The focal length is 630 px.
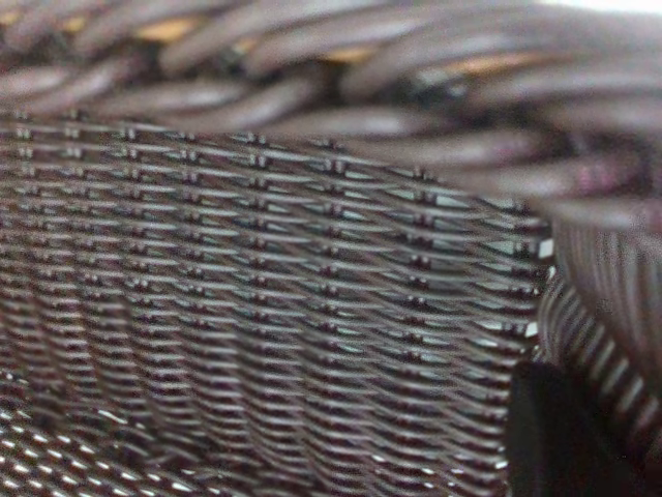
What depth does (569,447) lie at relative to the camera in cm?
9.3

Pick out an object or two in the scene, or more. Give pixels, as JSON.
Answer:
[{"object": "woven wall", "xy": [258, 258]}]

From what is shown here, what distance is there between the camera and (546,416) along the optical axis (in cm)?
10.1

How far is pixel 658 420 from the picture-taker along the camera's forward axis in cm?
9.9

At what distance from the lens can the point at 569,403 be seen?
10.5 centimetres

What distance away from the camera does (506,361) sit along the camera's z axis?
0.17m

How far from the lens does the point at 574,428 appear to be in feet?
0.32
